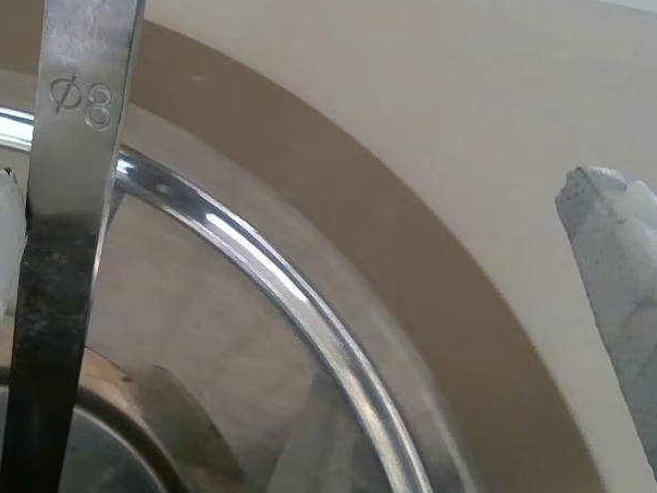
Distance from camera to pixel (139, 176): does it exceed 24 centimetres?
no
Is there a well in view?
no
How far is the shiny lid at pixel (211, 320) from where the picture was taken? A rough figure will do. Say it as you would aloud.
sixteen centimetres
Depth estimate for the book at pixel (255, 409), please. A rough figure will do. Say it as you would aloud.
can't see any book
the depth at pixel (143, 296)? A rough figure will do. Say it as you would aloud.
sixteen centimetres
